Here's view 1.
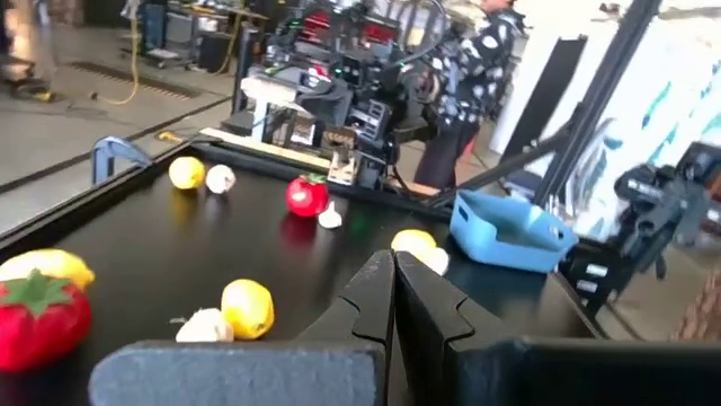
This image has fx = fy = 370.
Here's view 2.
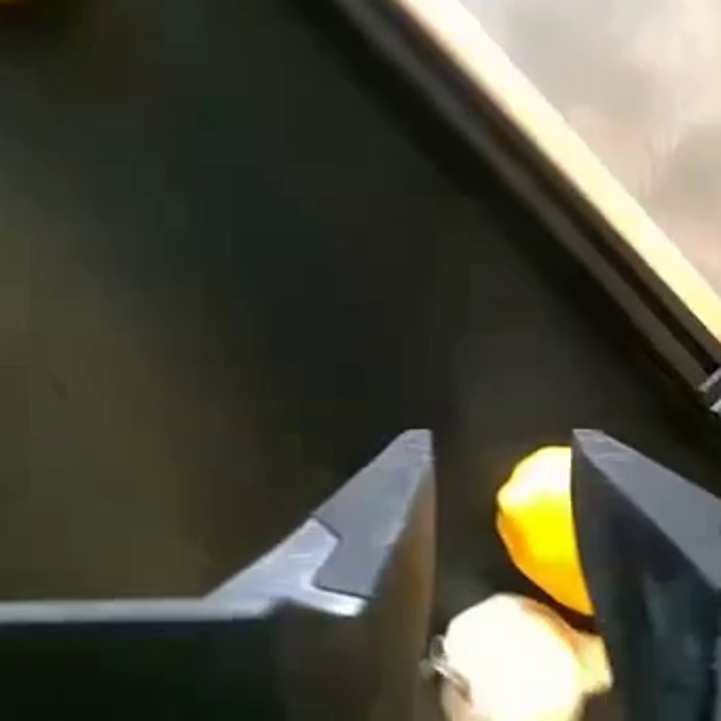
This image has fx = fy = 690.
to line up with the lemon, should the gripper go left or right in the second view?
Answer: right
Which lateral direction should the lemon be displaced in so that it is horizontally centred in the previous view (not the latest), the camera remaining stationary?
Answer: right
